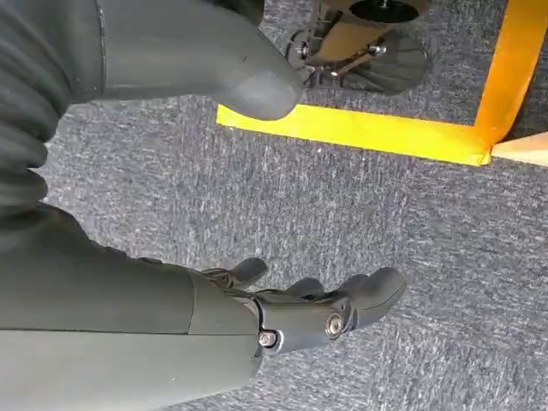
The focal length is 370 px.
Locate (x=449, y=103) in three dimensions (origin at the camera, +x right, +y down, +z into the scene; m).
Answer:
(0.312, -0.183, 0.636)

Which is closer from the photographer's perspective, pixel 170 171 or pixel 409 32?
pixel 409 32

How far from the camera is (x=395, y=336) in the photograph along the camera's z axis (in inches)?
29.05

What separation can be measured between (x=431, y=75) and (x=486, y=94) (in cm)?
9.9

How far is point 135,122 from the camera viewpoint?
3.053 feet

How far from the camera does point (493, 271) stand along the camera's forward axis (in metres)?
0.64

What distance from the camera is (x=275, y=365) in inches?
34.04

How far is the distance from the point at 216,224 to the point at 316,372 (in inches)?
15.94

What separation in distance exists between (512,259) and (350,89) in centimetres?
43.0

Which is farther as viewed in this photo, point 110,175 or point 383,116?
point 110,175

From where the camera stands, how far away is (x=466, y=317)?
674mm

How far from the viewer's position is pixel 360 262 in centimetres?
74.5

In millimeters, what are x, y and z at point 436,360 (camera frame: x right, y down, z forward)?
(324, 309, 709)

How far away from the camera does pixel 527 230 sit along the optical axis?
611mm

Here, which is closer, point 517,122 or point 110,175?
point 517,122

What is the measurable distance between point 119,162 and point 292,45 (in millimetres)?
532

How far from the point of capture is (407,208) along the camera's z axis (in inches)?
27.21

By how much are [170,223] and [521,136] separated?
76.6 centimetres

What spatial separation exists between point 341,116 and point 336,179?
12.3cm

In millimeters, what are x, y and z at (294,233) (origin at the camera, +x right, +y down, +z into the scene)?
(46, 60, 795)

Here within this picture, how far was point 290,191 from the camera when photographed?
30.90 inches
